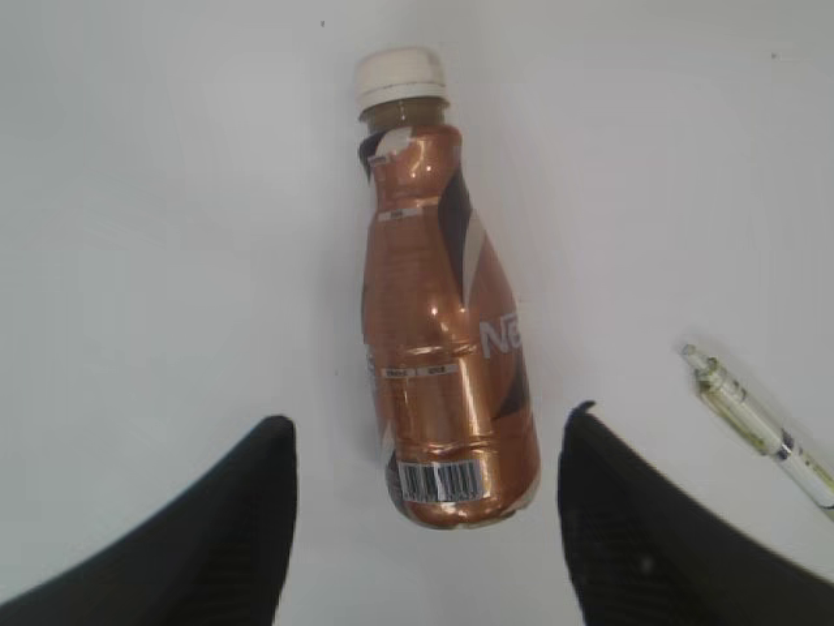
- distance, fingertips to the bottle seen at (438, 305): 9 centimeters
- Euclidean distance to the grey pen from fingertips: 19 centimeters
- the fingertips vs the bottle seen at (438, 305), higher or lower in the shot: lower
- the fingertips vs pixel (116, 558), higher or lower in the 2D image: higher
